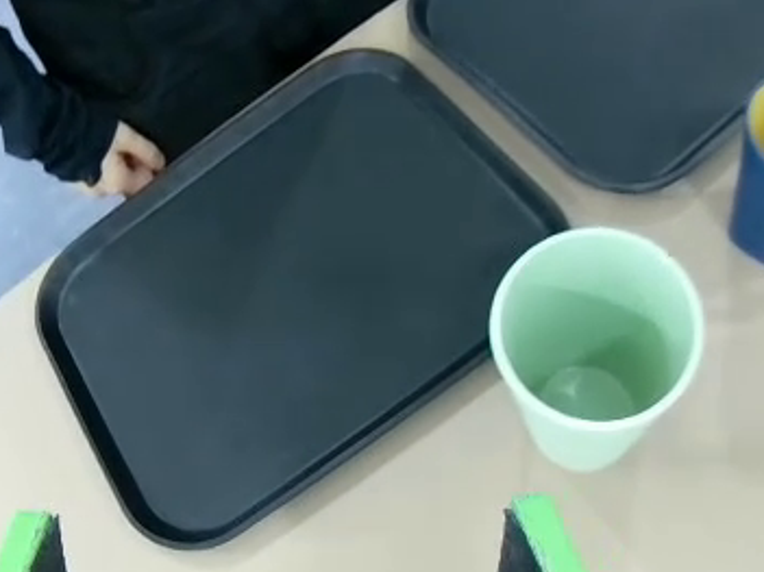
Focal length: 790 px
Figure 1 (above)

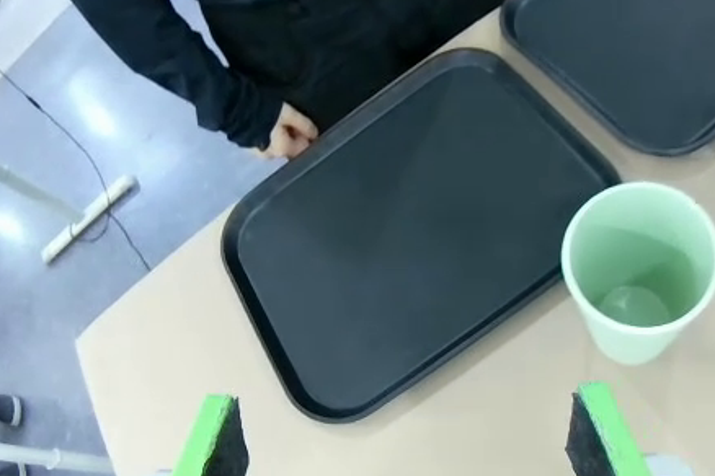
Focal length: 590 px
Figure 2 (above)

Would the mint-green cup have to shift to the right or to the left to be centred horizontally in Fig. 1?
left

